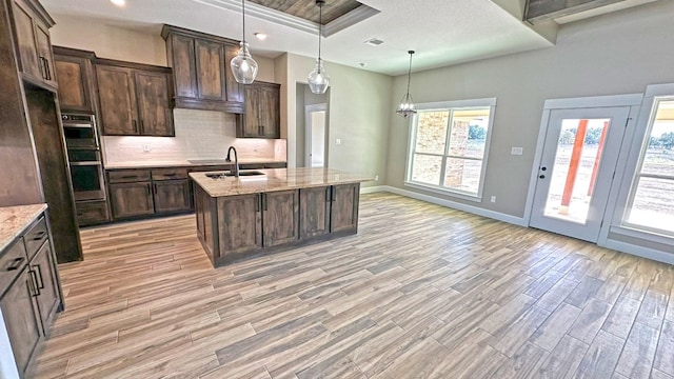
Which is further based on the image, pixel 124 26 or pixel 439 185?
pixel 439 185

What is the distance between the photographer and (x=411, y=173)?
6648mm

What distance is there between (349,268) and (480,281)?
4.42ft

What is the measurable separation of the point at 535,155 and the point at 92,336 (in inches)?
225

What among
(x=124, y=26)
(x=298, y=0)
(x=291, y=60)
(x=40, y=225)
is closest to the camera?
(x=40, y=225)

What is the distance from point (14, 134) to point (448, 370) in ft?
11.1

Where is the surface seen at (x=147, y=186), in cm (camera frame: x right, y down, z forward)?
(-288, -4, 425)

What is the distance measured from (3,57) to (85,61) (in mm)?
2127

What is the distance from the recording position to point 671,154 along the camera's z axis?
3.34 metres

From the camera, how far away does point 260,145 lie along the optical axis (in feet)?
18.8

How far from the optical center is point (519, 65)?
14.8ft

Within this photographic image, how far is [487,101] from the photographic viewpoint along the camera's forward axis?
4977mm

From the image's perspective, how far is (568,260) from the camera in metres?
3.40

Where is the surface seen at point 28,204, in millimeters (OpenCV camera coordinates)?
(-2258, 112, 2047)

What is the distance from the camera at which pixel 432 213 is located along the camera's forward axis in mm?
5301

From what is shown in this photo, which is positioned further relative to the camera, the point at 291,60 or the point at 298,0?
the point at 291,60

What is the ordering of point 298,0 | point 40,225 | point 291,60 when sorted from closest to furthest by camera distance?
point 40,225, point 298,0, point 291,60

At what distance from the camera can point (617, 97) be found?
3596 mm

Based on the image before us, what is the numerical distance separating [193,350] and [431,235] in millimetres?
3279

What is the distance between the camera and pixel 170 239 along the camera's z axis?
11.9ft

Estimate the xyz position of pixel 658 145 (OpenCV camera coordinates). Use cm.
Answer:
(393, -53, 341)

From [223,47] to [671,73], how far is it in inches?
234
